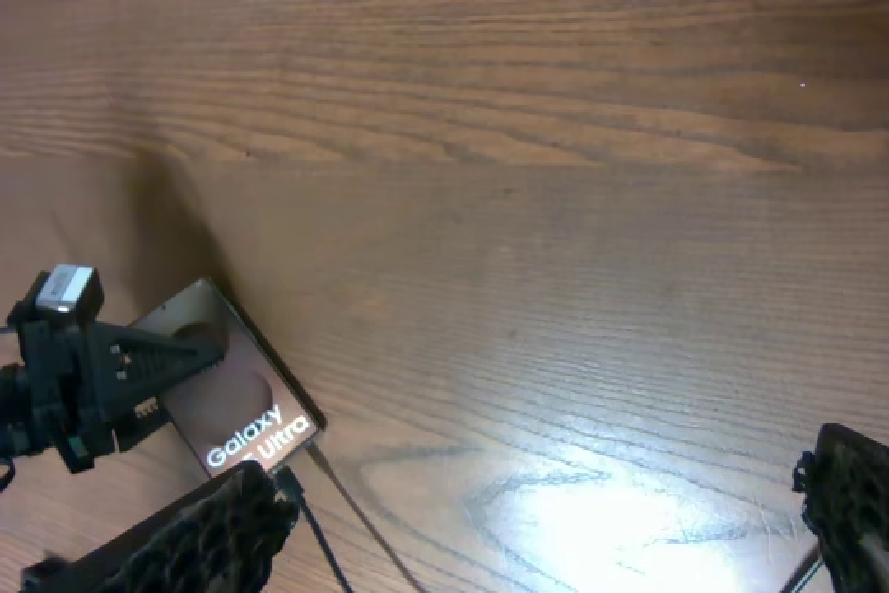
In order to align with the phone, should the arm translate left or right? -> left
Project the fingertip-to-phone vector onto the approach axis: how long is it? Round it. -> 24 cm
